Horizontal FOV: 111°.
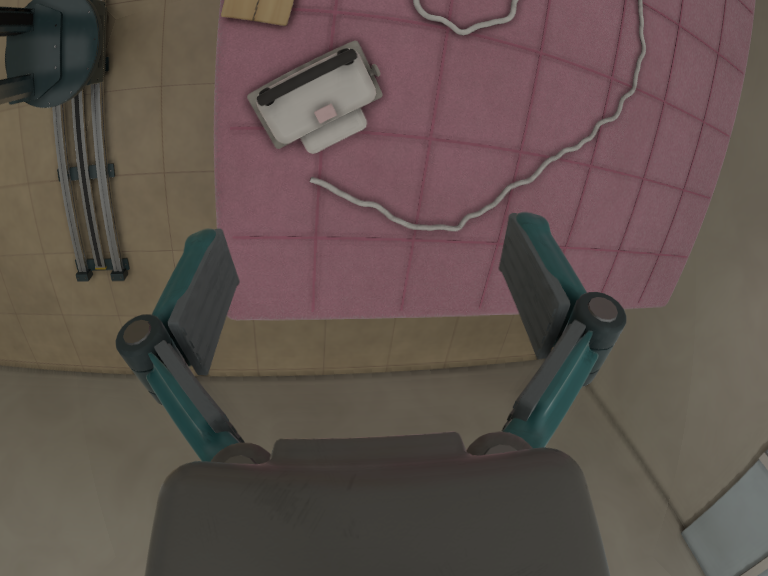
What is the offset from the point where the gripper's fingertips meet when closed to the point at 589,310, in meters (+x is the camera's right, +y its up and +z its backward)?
(0.058, -0.020, 0.043)

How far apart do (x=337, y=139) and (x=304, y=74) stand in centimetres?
18.0

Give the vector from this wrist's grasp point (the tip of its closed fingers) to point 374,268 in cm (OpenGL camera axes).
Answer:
(-1.7, 3.2, -81.7)

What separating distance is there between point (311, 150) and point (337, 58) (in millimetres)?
206

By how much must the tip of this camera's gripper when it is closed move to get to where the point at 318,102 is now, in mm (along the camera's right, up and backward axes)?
(-112, 319, -520)

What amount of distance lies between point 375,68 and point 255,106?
9.46 inches

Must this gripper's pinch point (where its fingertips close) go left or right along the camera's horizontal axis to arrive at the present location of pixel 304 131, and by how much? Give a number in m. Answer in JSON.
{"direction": "left", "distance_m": 0.140}

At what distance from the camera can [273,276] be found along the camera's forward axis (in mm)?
907

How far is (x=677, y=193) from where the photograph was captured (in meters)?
1.026

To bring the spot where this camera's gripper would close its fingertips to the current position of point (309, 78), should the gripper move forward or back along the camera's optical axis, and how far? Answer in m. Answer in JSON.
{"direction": "forward", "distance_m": 0.422}

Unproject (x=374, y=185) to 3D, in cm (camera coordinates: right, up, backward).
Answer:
(-2.1, 22.2, -84.0)

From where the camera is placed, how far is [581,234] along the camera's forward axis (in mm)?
1029

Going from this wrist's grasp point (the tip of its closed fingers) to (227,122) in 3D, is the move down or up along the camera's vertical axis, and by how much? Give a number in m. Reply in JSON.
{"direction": "up", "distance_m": 0.314}

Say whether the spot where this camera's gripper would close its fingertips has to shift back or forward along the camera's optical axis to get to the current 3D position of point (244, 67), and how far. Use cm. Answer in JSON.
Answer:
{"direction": "forward", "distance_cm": 51.4}

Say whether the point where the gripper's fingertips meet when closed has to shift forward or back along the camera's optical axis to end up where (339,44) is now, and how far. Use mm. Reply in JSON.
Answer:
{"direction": "forward", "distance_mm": 529}

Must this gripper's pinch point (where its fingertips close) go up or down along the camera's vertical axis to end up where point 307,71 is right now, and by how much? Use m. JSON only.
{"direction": "up", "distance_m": 0.325}

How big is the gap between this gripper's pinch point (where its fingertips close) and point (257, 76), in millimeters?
702

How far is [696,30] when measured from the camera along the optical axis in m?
0.729

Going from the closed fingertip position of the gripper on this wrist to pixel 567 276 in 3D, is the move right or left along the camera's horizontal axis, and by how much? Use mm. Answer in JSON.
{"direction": "right", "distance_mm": 57}

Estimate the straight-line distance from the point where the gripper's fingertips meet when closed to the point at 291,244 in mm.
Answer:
770
